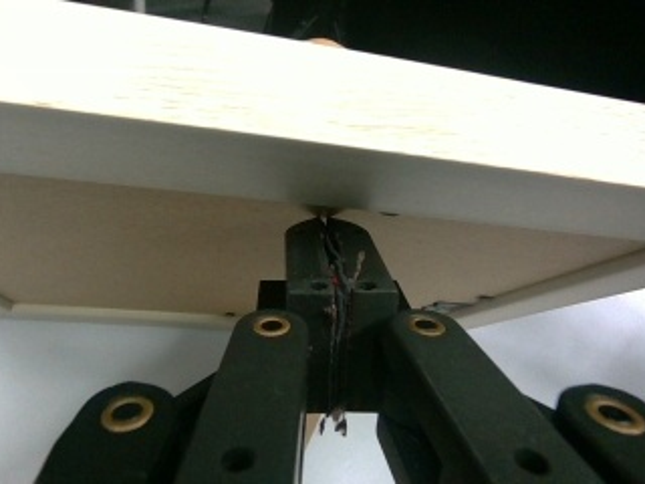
In this image, the depth of the surface at (498,299) is roughly 23.3 cm.
The real-world distance between the surface at (51,65) and the surface at (343,267) is approximately 6.1 cm.
In camera coordinates, the surface at (347,349) has a depth of 8.3 cm.
Between the surface at (178,75) and the surface at (343,267), the one more in the foreground is the surface at (178,75).
